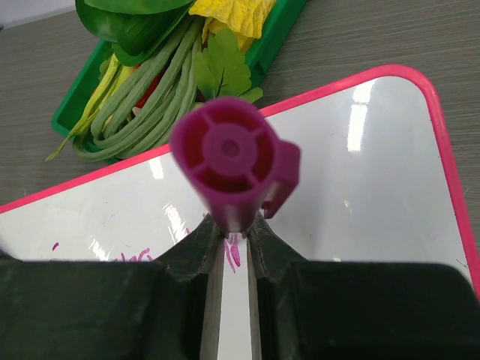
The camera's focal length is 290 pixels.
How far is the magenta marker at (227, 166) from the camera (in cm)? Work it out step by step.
Physical span: about 2.1 cm
Opposite edges: (195, 188), (276, 135)
Span in the image = sqrt((276 - 195)^2 + (188 - 135)^2) = 97 px
Depth = focal length * physical span / span in the image = 290 * 2.1 / 97 = 6.3 cm
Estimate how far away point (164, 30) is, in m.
0.302
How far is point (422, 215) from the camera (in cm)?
16.7
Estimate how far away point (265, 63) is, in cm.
35.0
